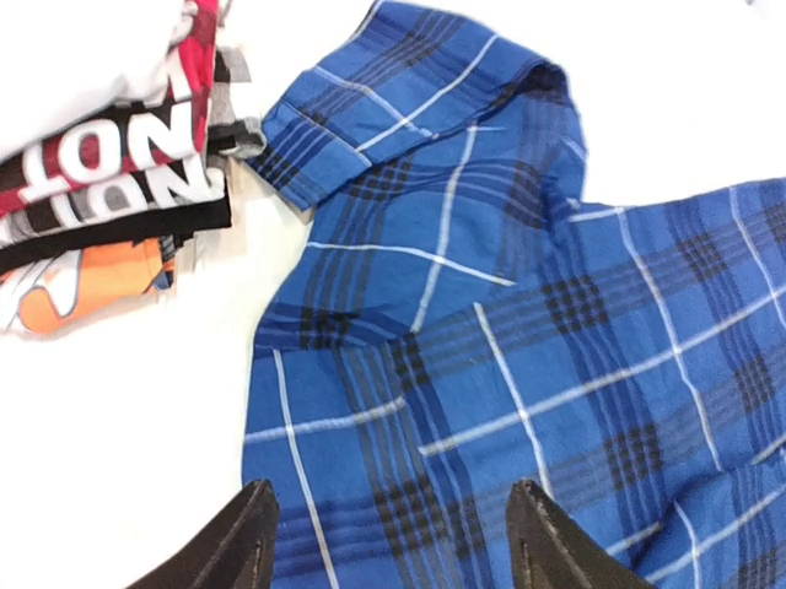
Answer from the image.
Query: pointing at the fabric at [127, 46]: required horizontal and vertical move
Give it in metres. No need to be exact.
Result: left 0.12 metres / up 0.13 metres
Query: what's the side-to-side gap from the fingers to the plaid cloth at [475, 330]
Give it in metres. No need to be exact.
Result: right 0.05 metres
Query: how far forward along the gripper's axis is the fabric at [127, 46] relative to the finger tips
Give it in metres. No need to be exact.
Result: 0.10 metres
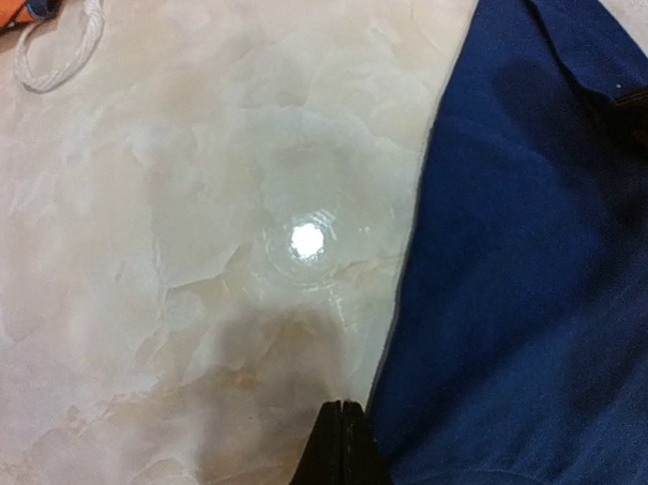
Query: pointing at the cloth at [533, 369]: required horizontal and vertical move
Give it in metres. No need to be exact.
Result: right 0.06 metres / up 0.00 metres
